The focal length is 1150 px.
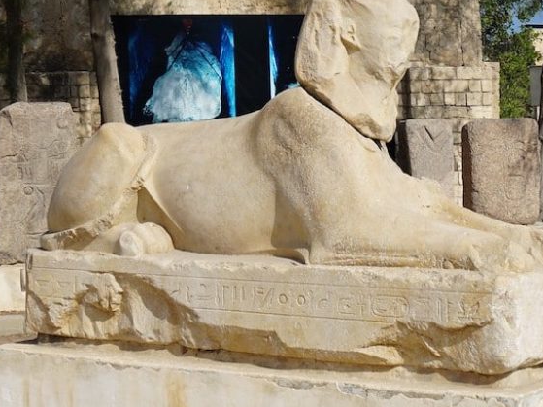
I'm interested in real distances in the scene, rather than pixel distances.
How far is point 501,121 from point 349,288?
6677 mm

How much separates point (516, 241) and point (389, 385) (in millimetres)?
692

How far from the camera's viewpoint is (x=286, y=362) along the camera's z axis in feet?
14.0

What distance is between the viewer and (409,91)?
44.4ft

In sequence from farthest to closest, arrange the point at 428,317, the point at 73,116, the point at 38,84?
the point at 38,84 > the point at 73,116 > the point at 428,317

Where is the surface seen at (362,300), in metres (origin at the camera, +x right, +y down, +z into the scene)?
(0.32, 0.34, 4.01)

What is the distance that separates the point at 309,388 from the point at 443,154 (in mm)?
7046

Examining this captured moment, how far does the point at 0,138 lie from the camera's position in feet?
30.5

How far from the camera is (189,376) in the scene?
14.3 feet

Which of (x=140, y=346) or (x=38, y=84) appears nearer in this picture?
(x=140, y=346)

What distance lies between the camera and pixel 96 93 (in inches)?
518

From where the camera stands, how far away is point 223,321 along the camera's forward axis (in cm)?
433

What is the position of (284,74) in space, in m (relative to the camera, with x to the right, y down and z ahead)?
(0.15, -1.52, 13.50)

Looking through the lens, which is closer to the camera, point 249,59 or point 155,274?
point 155,274

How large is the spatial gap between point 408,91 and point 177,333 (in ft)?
31.0

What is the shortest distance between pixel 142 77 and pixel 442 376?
9.86 meters

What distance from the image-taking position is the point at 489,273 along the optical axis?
3.81 meters

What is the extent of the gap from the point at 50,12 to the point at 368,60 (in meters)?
9.38

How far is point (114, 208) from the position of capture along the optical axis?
4.84 m

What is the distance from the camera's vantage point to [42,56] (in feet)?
43.2

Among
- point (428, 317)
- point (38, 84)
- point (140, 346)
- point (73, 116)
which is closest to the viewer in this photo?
point (428, 317)

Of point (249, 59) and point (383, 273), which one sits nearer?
point (383, 273)

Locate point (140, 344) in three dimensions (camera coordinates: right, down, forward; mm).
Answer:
(-527, 567, 4646)
